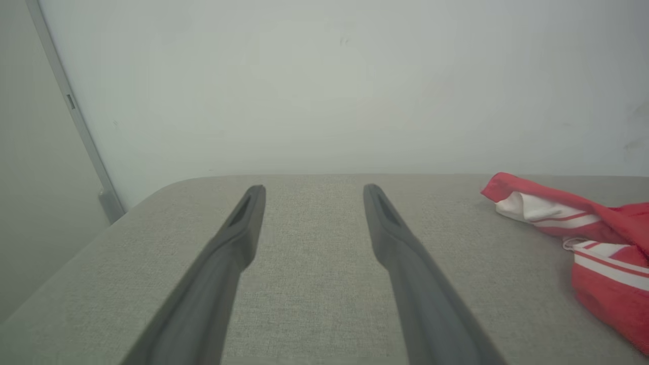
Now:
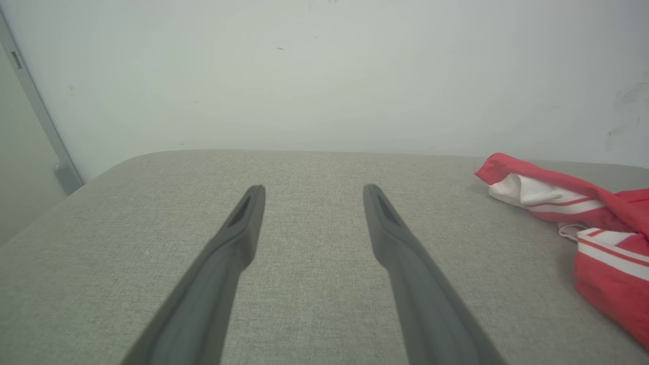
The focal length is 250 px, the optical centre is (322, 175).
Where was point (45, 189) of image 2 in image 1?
[90, 213]
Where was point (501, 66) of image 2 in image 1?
[507, 87]
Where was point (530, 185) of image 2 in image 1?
[531, 202]
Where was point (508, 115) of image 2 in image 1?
[519, 132]
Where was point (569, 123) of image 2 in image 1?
[582, 137]
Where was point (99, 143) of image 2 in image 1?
[139, 171]
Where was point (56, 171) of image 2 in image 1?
[100, 197]
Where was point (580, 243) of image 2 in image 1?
[576, 255]
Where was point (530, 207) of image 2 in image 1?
[534, 222]
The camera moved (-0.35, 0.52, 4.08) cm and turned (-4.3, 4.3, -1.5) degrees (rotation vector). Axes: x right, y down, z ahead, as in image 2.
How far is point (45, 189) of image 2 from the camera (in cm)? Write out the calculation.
Match in image 1: (90, 213)
Lens distortion: too large to triangulate
Depth ≈ 60.7 cm
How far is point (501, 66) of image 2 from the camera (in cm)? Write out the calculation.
Match in image 1: (507, 87)
Lens distortion: too large to triangulate
Depth ≈ 52.2 cm
